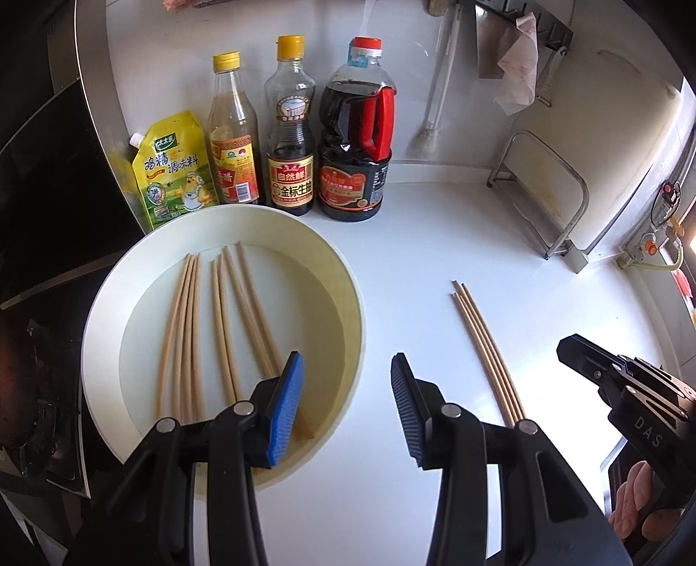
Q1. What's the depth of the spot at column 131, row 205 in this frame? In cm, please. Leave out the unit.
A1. 27.2

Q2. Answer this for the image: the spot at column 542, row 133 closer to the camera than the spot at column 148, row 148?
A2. No

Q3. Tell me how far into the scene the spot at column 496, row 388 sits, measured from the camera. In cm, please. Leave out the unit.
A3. 25.9

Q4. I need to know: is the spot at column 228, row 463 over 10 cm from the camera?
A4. No

